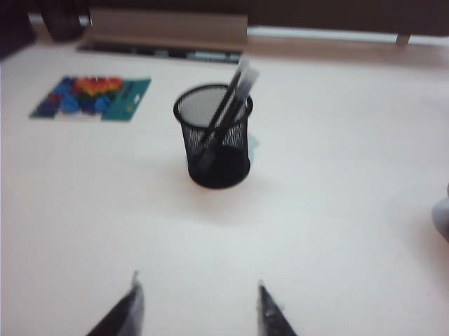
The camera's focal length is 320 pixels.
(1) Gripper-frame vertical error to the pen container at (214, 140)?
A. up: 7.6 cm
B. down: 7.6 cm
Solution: B
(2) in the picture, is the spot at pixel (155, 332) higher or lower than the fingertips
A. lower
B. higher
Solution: A
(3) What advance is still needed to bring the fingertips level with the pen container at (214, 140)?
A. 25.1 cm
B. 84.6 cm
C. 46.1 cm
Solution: A
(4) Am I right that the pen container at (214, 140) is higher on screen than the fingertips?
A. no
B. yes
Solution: B
